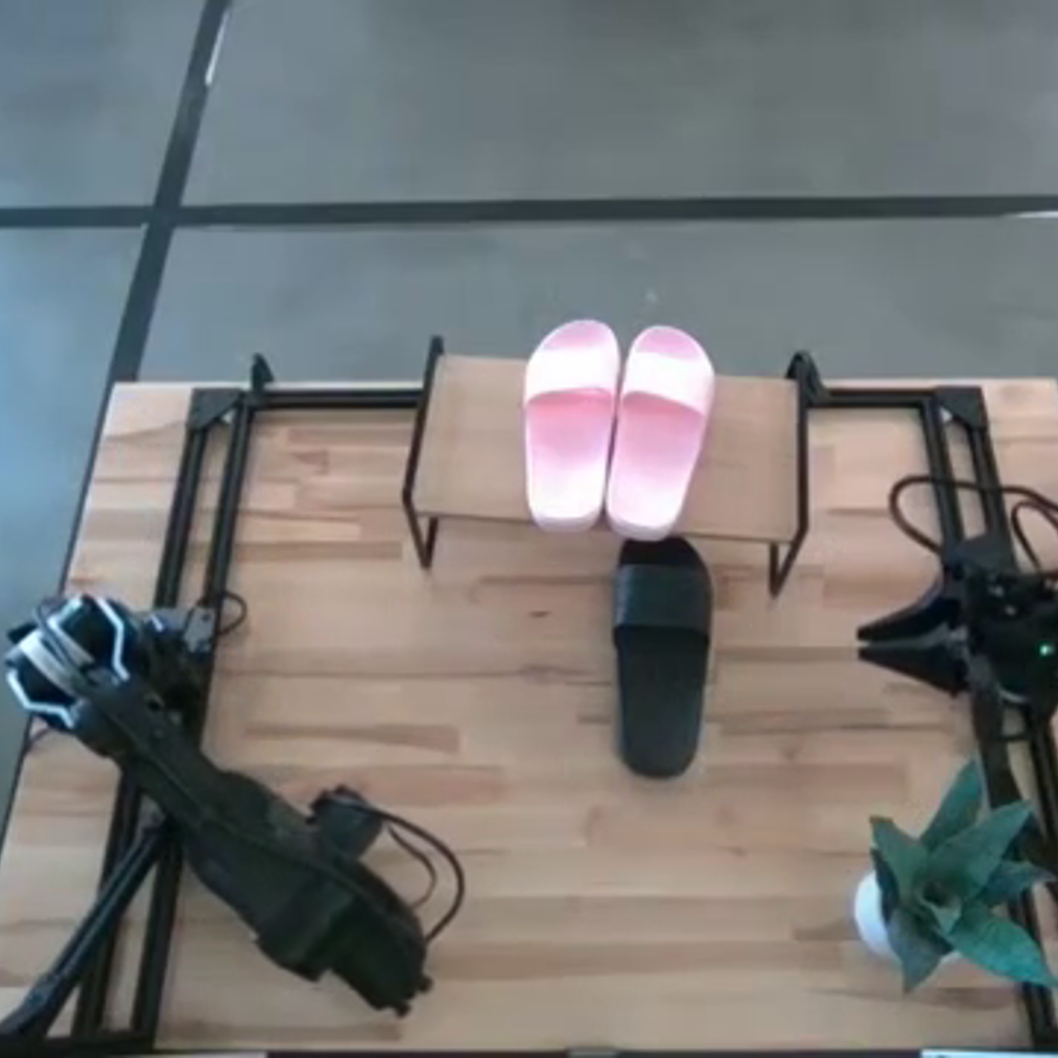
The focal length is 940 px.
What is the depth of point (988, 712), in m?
0.66
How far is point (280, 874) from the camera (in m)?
0.61
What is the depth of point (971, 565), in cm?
68.8
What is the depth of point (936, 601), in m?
0.75
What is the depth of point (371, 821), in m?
0.80
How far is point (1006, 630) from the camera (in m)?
0.69
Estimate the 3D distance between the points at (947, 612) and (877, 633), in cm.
5.7
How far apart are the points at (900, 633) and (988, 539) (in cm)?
11.3
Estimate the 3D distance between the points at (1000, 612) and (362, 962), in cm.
52.1
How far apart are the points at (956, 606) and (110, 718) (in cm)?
63.2
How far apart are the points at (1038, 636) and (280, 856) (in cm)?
56.3
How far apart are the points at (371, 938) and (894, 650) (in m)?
0.45
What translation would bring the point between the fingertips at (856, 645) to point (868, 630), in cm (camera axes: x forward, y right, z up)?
0.3, 1.1, 1.2
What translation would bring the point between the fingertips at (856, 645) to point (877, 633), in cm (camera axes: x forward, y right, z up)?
0.3, 1.8, 0.9
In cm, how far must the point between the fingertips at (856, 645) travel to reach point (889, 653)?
3.4
